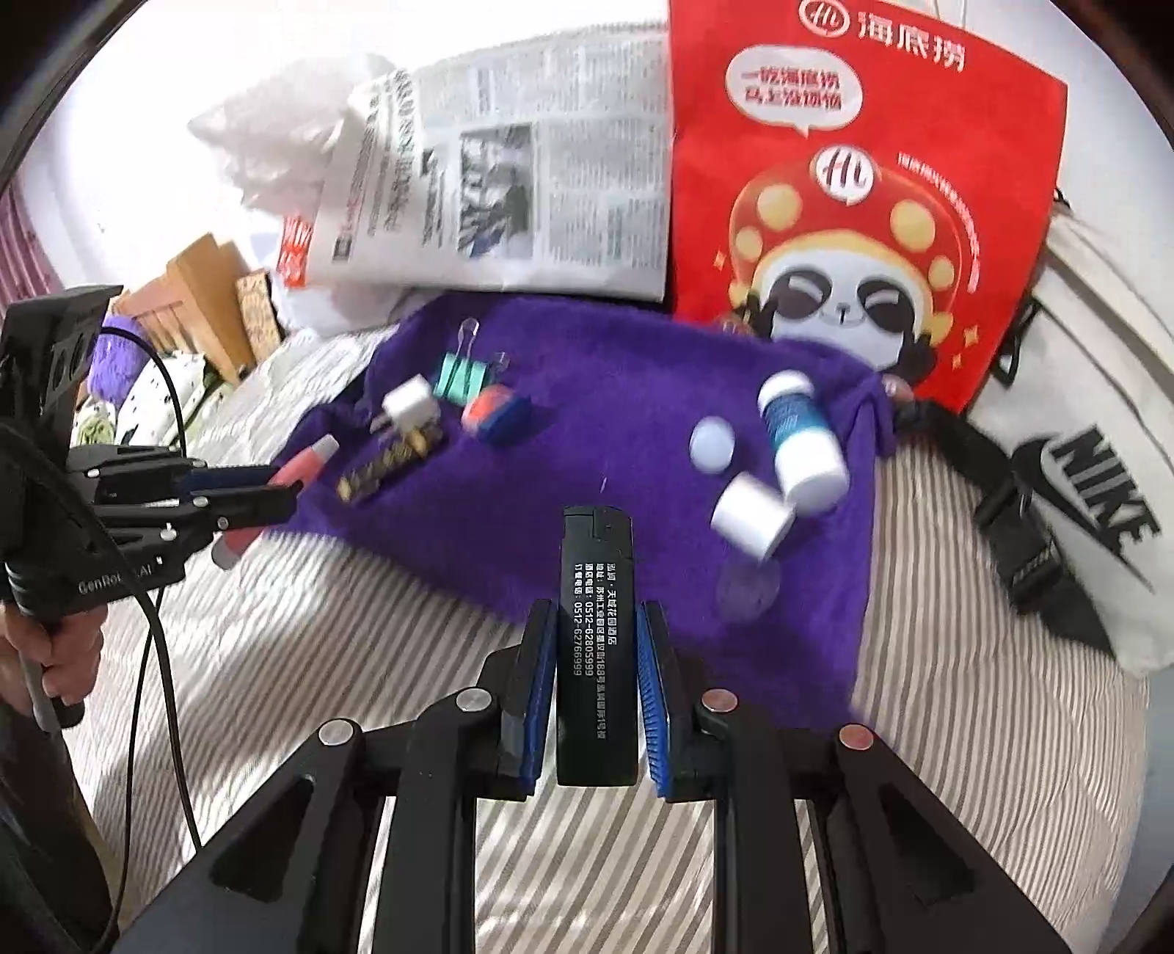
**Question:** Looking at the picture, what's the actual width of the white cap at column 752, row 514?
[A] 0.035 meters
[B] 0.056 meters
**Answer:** [A]

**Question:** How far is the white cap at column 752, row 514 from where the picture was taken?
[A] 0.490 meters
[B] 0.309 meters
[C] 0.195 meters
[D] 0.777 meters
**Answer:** [C]

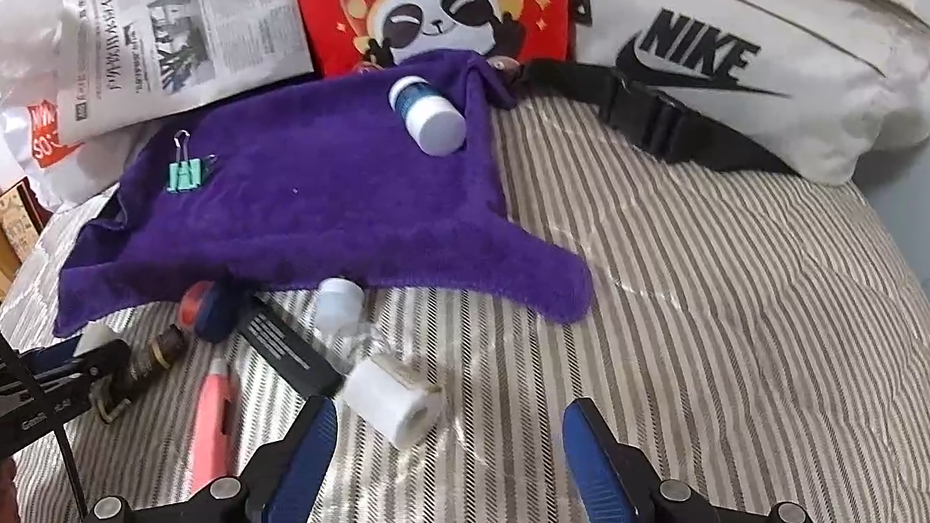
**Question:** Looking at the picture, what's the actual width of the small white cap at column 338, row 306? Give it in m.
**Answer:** 0.023 meters

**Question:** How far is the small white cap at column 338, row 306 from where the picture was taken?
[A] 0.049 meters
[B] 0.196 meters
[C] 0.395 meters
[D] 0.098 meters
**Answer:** [B]

